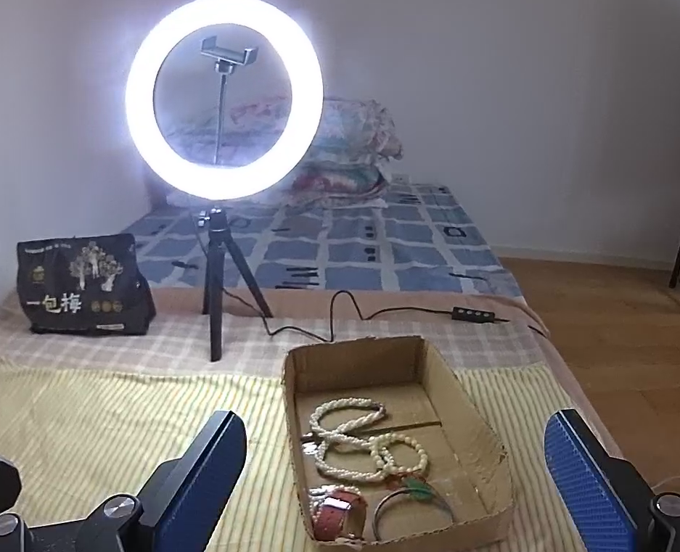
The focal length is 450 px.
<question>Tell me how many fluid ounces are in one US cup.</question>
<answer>There are 8 fluid ounces in one US cup.</answer>
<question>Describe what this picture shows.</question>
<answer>A robot gripper faces a bed with a cardboard box of beaded jewellery on it, along with a lit ring light on a tripod, a black package and some folded bedding.</answer>
<question>depth check: the reddish-brown watch strap at (340, 514) vs the point at (252, 229), which is farther
Reply in plain English.</question>
<answer>Looks like the point at (252, 229).</answer>
<question>Quick one: the shallow cardboard box at (481, 527) or the yellow striped cloth at (78, 415), which is farther out from the camera? Reply in plain English.</question>
<answer>The yellow striped cloth is further.</answer>
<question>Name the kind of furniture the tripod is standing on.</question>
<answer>It is standing on a bed.</answer>
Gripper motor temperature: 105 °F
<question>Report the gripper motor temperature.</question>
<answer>105 °F</answer>
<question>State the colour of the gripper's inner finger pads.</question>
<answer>The finger pads are blue.</answer>
